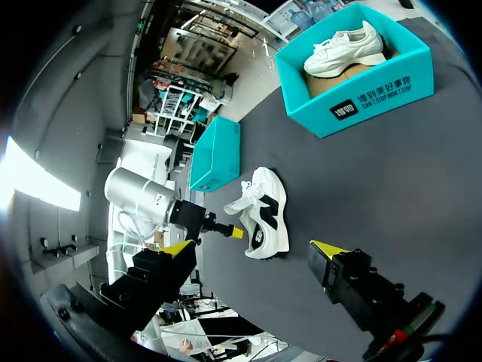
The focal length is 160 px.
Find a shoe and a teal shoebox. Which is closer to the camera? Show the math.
Shoe: pixel (261, 203), depth ≈ 43.8 cm
Teal shoebox: pixel (342, 102), depth ≈ 25.0 cm
Compare the depths: 25.0 < 43.8
Closer to the camera: teal shoebox
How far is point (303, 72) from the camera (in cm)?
45.0
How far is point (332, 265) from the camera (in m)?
0.069
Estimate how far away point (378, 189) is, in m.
0.256
